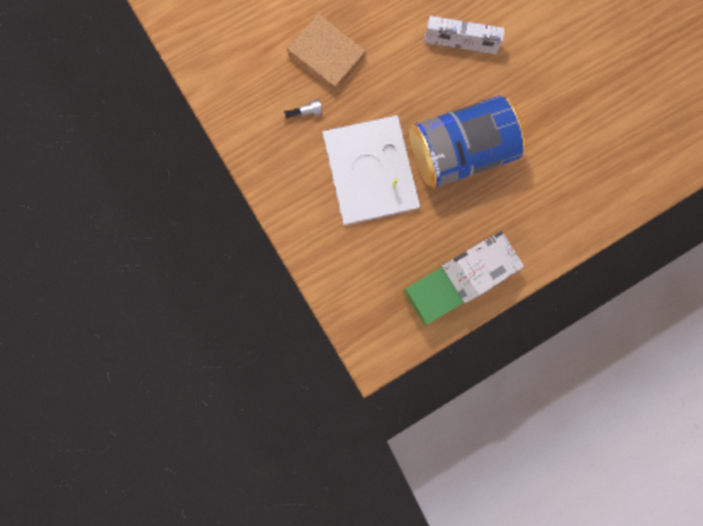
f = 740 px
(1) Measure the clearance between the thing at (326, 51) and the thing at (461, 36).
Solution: Roughly 7.2 cm
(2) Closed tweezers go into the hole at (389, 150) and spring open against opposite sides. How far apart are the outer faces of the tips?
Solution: Roughly 1.6 cm
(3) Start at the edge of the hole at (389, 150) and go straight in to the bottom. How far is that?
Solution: Roughly 0.7 cm
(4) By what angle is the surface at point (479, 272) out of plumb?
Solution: Roughly 60°
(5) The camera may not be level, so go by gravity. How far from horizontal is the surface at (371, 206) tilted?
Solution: Roughly 1°
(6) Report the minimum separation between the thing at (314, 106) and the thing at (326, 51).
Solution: Roughly 2.1 cm
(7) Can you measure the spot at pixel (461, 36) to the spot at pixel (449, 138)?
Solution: Roughly 13.9 cm
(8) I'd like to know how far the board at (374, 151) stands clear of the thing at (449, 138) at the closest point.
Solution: Roughly 0.7 cm
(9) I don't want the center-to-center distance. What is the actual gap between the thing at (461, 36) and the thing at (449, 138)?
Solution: Roughly 6.6 cm
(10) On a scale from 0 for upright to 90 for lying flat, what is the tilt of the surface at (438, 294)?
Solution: Roughly 90°
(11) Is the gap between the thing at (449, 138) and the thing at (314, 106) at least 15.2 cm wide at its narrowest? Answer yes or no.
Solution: No
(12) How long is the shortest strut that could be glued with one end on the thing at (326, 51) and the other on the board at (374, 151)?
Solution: Roughly 4.6 cm
